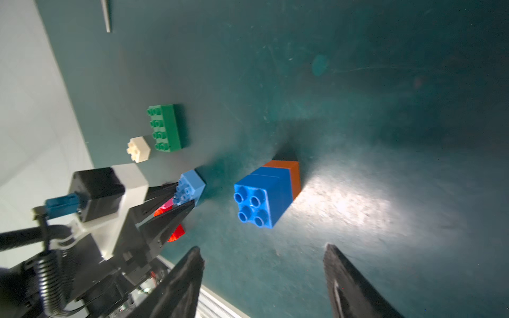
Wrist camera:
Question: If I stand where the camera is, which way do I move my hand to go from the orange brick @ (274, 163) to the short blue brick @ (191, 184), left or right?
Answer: left

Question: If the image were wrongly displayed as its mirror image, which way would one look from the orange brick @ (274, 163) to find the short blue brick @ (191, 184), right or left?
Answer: right

